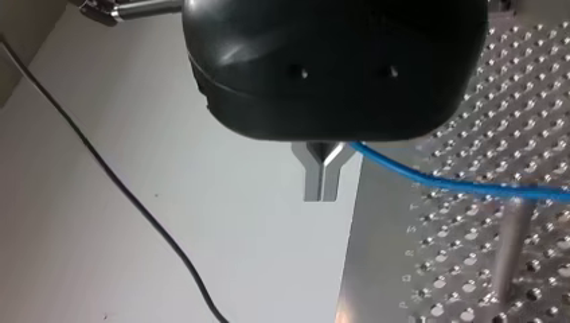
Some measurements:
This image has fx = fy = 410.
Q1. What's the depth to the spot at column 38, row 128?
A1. 1.81 meters

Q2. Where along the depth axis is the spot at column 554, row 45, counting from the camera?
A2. 0.36 meters

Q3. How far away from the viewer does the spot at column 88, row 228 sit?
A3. 1.41 meters

